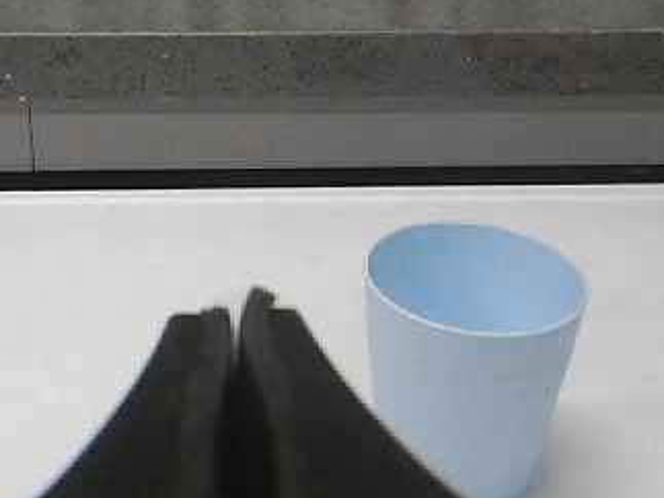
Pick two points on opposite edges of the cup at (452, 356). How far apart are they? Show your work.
True size ≈ 6.5 cm
Opposite edges: (369, 331), (558, 388)
Apparent size = √((558 - 369)² + (388 - 331)²) = 197 px
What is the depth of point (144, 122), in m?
0.59
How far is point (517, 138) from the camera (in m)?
0.60
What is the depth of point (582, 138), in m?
0.60
